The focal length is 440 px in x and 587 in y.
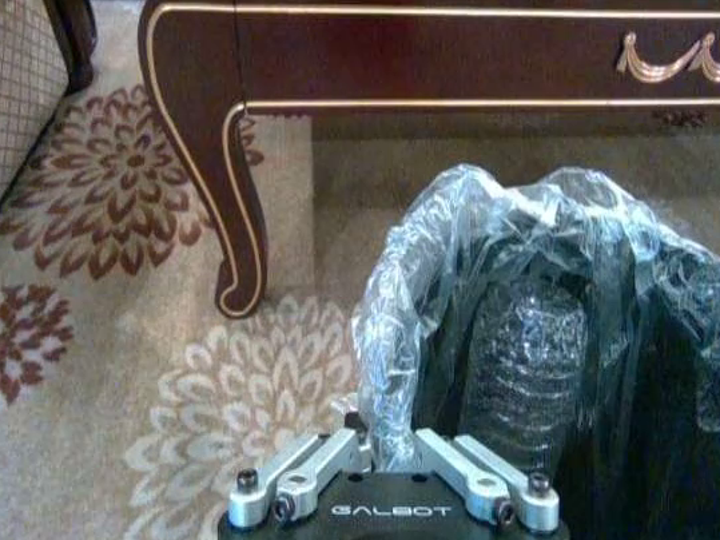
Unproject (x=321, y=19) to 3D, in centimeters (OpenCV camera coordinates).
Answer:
(-4.6, -22.4, 51.8)

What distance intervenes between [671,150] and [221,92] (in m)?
1.165

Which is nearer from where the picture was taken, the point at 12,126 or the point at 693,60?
the point at 693,60

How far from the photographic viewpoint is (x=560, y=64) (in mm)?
581

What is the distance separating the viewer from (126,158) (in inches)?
39.69

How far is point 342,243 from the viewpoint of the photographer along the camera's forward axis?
2.917ft

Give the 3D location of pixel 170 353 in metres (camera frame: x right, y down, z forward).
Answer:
(-0.320, 0.105, 0.724)

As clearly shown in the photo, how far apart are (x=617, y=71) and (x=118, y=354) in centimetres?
82.8

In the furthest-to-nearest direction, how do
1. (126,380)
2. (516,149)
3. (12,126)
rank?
(516,149), (12,126), (126,380)

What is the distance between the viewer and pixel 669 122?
122.5cm

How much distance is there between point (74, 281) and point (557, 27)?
860mm

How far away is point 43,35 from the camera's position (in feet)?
3.204

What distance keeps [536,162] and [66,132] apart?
1.158 meters

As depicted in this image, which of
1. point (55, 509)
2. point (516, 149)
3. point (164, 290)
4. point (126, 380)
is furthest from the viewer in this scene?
point (516, 149)

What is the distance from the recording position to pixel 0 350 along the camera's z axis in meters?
0.709

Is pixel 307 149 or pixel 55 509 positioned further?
pixel 307 149

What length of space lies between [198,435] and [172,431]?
0.039m

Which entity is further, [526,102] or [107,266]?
[107,266]

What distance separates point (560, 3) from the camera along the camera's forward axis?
53.8 cm

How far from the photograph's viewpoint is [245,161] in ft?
2.119

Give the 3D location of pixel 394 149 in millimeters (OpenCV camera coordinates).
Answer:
(86, -227, 1086)

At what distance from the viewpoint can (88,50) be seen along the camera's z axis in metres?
1.153

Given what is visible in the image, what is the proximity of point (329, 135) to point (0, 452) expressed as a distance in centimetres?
79.9
